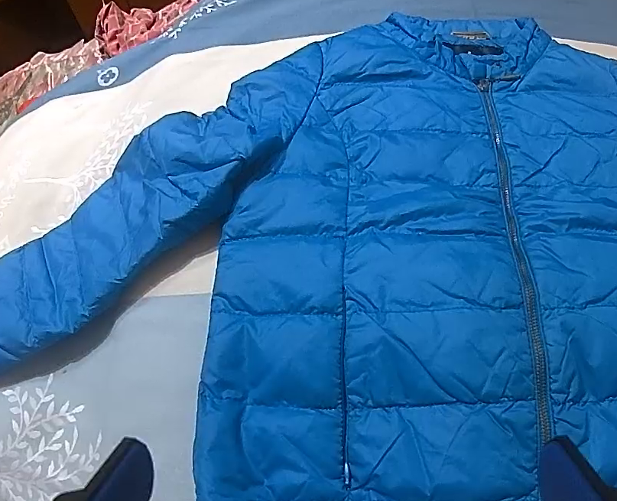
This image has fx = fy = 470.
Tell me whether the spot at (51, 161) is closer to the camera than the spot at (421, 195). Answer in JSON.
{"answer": false}
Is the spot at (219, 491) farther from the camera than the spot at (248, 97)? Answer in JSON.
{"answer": false}
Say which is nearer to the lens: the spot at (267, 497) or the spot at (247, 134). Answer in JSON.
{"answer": "spot at (267, 497)"}
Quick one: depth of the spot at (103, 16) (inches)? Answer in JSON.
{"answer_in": 46.9}
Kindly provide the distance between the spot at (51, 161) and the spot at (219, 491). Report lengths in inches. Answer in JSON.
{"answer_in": 18.8}
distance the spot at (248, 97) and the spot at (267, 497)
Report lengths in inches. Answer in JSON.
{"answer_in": 15.0}
